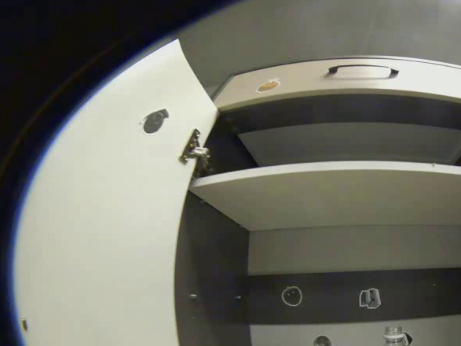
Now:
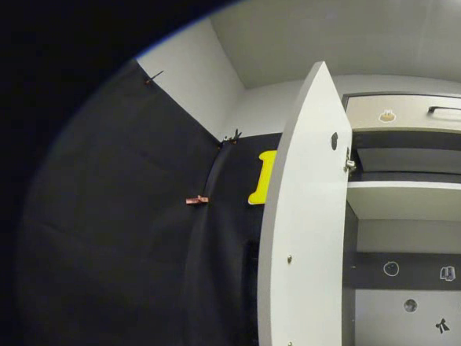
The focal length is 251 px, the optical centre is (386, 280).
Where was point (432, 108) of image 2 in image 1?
[334, 68]
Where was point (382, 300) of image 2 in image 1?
[285, 339]
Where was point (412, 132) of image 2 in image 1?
[302, 99]
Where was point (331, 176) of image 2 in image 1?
[139, 171]
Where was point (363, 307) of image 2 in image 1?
out of view
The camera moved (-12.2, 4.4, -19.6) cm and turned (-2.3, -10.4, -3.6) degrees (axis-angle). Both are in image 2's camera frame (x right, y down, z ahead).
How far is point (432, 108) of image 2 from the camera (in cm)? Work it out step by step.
In image 1: (334, 68)
Lens distortion: too large to triangulate
Estimated depth ~ 45.6 cm
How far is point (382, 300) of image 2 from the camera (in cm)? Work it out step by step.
In image 1: (285, 339)
Lens distortion: too large to triangulate
Estimated depth ~ 72.9 cm
